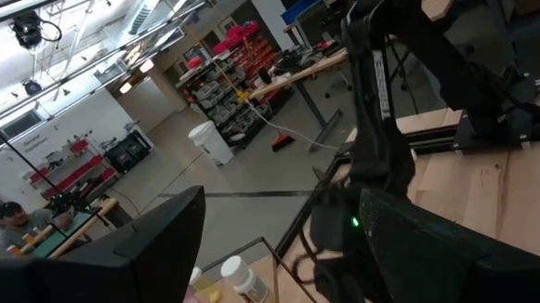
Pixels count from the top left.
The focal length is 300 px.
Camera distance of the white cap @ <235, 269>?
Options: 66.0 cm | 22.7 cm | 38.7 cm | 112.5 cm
38.7 cm
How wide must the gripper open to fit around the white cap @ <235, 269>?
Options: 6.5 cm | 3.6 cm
3.6 cm
